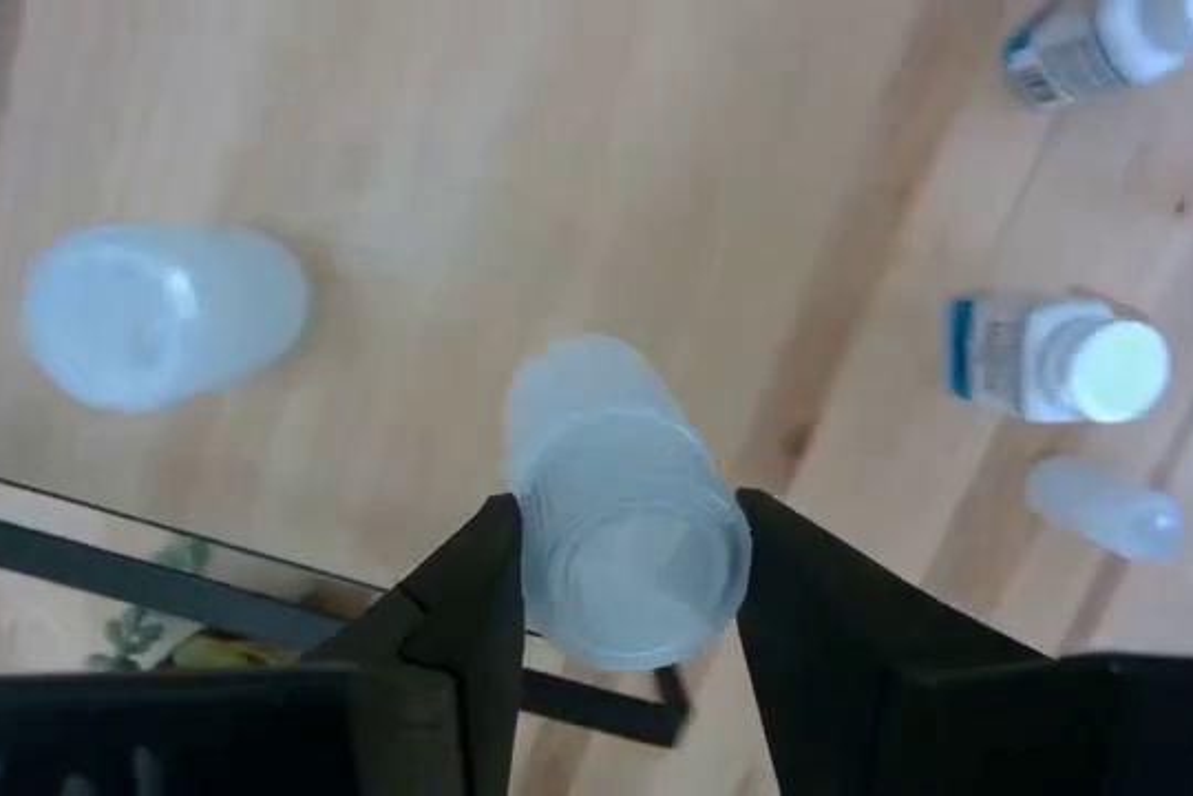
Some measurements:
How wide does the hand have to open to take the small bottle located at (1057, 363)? 4.8 cm
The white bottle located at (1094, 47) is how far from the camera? 27.0 cm
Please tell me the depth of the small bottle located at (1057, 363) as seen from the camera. 27.1 cm
